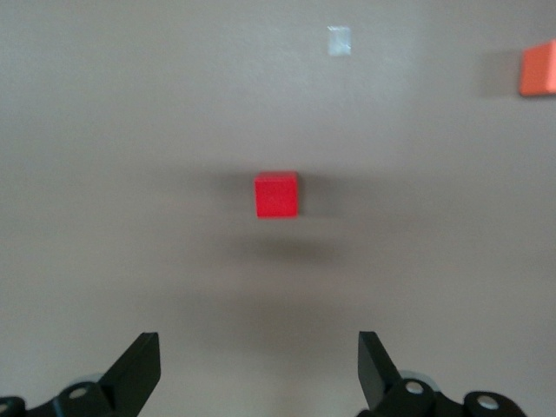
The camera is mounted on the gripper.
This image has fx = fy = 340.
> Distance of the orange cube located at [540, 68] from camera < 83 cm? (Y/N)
Y
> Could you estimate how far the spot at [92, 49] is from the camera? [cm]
40.9 cm
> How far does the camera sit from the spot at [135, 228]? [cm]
47.0 cm
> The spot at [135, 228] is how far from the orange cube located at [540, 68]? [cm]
52.5 cm
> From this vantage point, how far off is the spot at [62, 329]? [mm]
526 mm
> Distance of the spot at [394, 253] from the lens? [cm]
45.4 cm
